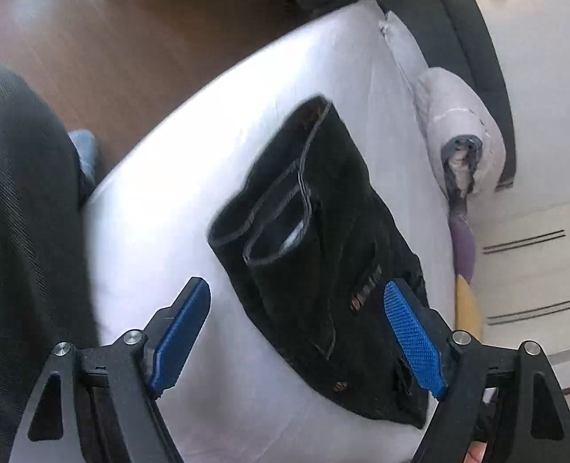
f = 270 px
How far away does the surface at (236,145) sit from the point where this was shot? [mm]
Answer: About 193 mm
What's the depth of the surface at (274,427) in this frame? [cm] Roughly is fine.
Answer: About 16 cm
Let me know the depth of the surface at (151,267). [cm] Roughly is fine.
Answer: About 14 cm
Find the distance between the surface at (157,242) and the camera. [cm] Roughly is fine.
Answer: About 15 cm
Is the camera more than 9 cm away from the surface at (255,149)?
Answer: Yes
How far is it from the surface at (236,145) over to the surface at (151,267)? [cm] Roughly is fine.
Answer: About 11 cm
